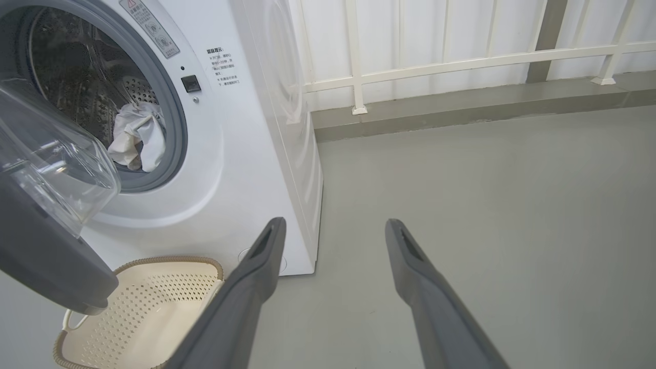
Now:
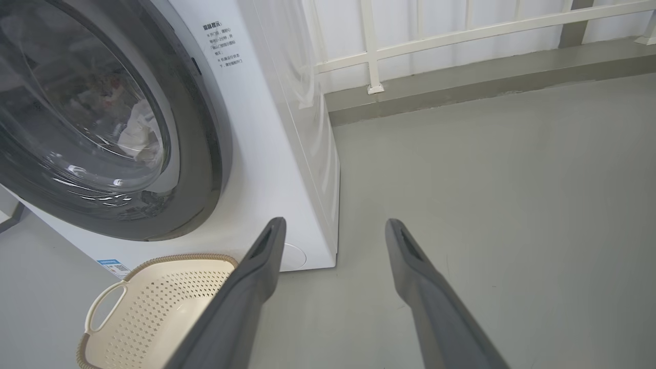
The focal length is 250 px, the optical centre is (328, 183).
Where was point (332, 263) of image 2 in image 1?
[311, 270]
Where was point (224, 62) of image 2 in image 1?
[223, 82]
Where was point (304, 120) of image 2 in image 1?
[291, 135]
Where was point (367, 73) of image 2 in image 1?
[352, 95]
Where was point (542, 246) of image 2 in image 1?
[501, 258]
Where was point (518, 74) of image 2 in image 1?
[488, 104]
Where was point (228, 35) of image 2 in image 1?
[229, 59]
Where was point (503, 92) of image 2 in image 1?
[475, 120]
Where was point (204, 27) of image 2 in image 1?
[207, 51]
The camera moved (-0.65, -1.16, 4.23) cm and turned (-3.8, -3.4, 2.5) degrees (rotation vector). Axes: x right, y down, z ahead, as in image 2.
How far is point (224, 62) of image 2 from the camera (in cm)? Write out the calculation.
Same point in image 1: (223, 82)
Lens distortion: small
With the camera's turn undone = (223, 82) rotated by (3.8, 3.4, -2.5) degrees = (233, 69)
Shift in x = 233 - 224 = 9 px, too small to triangulate
Depth ≈ 28.6 cm
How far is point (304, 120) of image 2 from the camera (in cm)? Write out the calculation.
Same point in image 1: (291, 135)
Lens distortion: small
With the camera's turn undone = (291, 135) rotated by (3.8, 3.4, -2.5) degrees = (303, 119)
Shift in x = 303 - 304 = -1 px, too small to triangulate
Depth ≈ 43.9 cm
